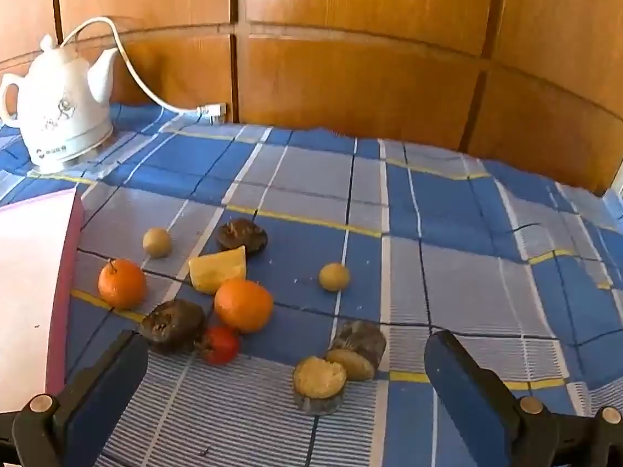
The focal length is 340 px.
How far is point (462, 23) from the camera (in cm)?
37.8
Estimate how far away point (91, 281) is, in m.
0.26
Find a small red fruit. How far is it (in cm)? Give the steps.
Pixel: (220, 342)
Opposite edges: (202, 338), (237, 353)
Size in pixels = √((237 − 202)² + (353 − 338)²) = 38 px
Physical size ≈ 2.5 cm
Depth = focal length × physical size ÷ size in pixels = 340 × 2.5 ÷ 38 = 22.4 cm
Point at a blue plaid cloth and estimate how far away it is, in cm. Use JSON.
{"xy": [565, 290], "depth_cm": 26.0}
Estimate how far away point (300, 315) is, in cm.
25.9
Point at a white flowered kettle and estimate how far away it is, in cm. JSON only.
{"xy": [62, 117], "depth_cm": 37.4}
